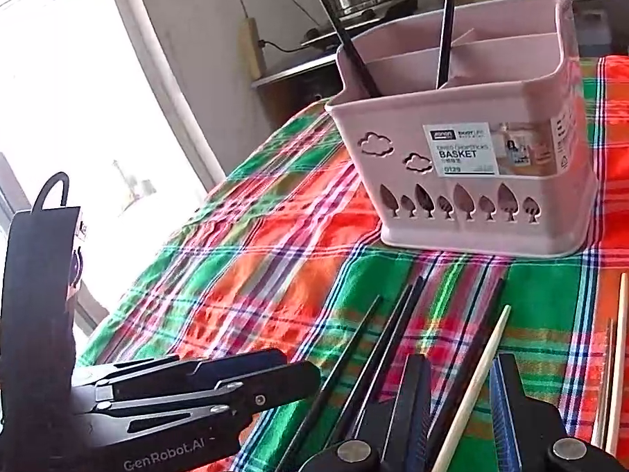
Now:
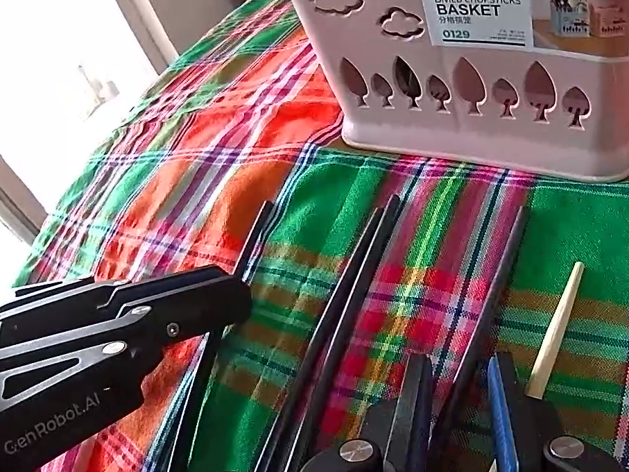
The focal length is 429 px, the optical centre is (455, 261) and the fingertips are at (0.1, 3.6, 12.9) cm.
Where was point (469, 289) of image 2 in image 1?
[467, 330]
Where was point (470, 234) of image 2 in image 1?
[468, 298]
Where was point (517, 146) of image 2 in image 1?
[498, 239]
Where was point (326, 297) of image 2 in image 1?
[375, 341]
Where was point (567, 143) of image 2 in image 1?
[530, 233]
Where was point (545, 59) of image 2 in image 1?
[507, 181]
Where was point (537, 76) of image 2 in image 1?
[504, 192]
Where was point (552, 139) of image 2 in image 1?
[520, 232]
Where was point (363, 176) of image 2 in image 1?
[397, 265]
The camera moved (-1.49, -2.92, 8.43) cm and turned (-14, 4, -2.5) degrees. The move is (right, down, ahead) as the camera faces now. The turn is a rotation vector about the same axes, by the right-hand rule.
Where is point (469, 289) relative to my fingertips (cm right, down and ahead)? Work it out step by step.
In image 1: (467, 330)
Lens distortion: small
Without the rotation = (467, 330) rotated by (14, -4, 2.5) degrees = (436, 224)
Disparity in y = 224 − 289 = -65 px
Pixels from centre = 224 − 261 = -37 px
Depth = (focal length × move down − pixels from centre × move ahead) ÷ disparity = (429 × (-2.92) − (-37) × 8.43) ÷ (-65) = (-1252.68 − (-311.91)) ÷ (-65) = -940.77 ÷ (-65) = 14.5 cm
Right of the camera = (x − centre x) × depth ÷ focal length = (469 − 455) × 14.5 ÷ 429 = 0.5 cm
Down from the camera = (y − centre y) × depth ÷ focal length = (289 − 261) × 14.5 ÷ 429 = 0.9 cm
From the fingertips = (right, down, depth) − fingertips = (0.5, 0.9, 14.5) − (0.1, 3.6, 12.9) = (0.4, -2.7, 1.6) cm
Would the fingertips close on that exact spot? no
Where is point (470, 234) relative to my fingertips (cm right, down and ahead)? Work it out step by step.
In image 1: (468, 298)
Lens distortion: small
Without the rotation = (468, 298) rotated by (14, -4, 2.5) degrees = (439, 192)
Disparity in y = 192 − 234 = -42 px
Pixels from centre = 192 − 261 = -69 px
Depth = (focal length × move down − pixels from centre × move ahead) ÷ disparity = (429 × (-2.92) − (-69) × 8.43) ÷ (-42) = (-1252.68 − (-581.67)) ÷ (-42) = -671.01 ÷ (-42) = 16.0 cm
Right of the camera = (x − centre x) × depth ÷ focal length = (470 − 455) × 16.0 ÷ 429 = 0.6 cm
Down from the camera = (y − centre y) × depth ÷ focal length = (234 − 261) × 16.0 ÷ 429 = -1.0 cm
From the fingertips = (right, down, depth) − fingertips = (0.6, -1.0, 16.0) − (0.1, 3.6, 12.9) = (0.5, -4.6, 3.1) cm
Would the fingertips close on that exact spot? no
